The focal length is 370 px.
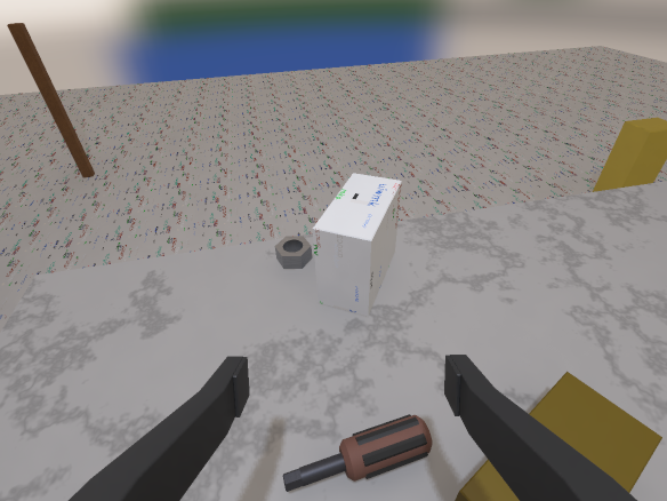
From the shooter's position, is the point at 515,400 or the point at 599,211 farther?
the point at 599,211

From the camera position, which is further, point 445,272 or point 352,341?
point 445,272

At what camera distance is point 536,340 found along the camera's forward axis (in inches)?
11.82

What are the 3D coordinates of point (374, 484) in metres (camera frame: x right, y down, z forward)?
(0.024, 0.139, 0.225)

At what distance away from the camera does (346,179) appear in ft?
7.346

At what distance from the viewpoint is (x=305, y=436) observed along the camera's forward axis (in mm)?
248

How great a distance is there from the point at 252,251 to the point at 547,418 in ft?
0.966

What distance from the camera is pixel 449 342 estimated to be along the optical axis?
0.301m

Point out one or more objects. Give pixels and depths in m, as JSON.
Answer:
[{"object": "box", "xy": [579, 428], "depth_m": 0.210}, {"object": "nut", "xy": [295, 257], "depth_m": 0.365}, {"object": "screwdriver", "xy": [369, 453], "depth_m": 0.216}]

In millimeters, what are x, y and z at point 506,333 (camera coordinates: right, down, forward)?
(142, 68, 306)

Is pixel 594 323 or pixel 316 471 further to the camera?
pixel 594 323

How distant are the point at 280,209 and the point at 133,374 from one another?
1.743 m

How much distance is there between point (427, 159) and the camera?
2.409 m

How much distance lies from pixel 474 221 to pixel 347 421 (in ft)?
0.907

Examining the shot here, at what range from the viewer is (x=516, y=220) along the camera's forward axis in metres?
0.429

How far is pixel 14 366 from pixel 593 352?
45.3cm

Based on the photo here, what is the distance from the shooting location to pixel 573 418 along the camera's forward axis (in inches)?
8.43

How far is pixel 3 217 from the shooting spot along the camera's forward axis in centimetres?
201.4
